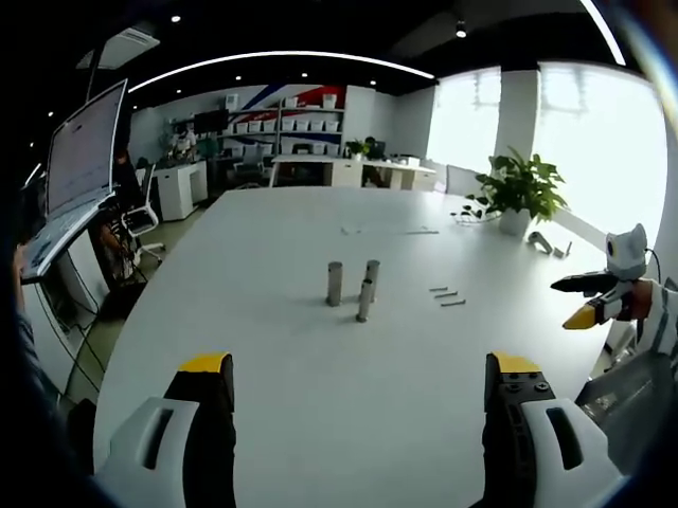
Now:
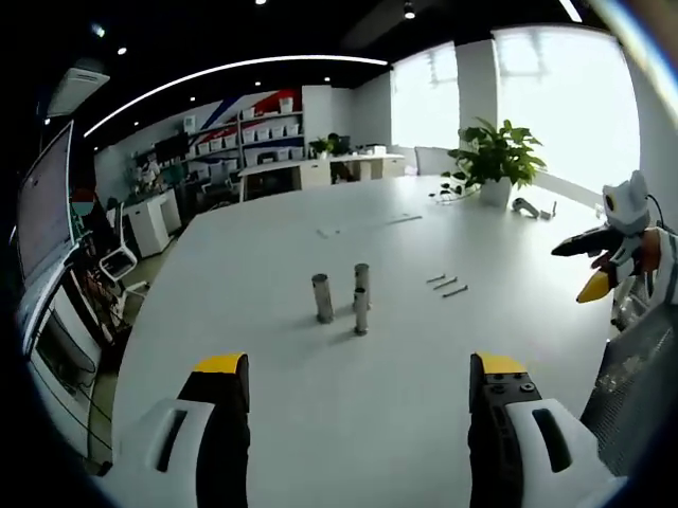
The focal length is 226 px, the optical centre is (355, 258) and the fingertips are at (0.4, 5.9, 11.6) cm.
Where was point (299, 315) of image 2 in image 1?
[308, 296]
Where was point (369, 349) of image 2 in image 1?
[366, 336]
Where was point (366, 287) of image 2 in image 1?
[373, 280]
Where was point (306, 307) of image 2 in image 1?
[317, 290]
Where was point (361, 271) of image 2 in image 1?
[372, 266]
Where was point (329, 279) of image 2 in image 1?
[343, 268]
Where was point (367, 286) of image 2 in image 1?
[374, 280]
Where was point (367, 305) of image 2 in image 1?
[371, 297]
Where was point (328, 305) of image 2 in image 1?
[338, 291]
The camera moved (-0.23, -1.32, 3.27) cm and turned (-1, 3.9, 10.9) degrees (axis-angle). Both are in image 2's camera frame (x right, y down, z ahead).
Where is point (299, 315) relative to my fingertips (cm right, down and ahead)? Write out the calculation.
Same point in image 1: (308, 296)
Lens distortion: too large to triangulate
Depth by eye ≈ 29.9 cm
Right of the camera ≈ -7.7 cm
Down from the camera ≈ 7.9 cm
Offset = (right, down, depth) − fingertips = (-7.7, 7.9, 29.9) − (0.4, 5.9, 11.6) = (-8.1, 2.0, 18.3) cm
Between the fingers? no
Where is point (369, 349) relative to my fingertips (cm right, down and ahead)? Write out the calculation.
Same point in image 1: (366, 336)
Lens distortion: too large to triangulate
Depth by eye ≈ 24.7 cm
Right of the camera ≈ 1.6 cm
Down from the camera ≈ 10.6 cm
Offset = (right, down, depth) − fingertips = (1.6, 10.6, 24.7) − (0.4, 5.9, 11.6) = (1.2, 4.7, 13.1) cm
Between the fingers? no
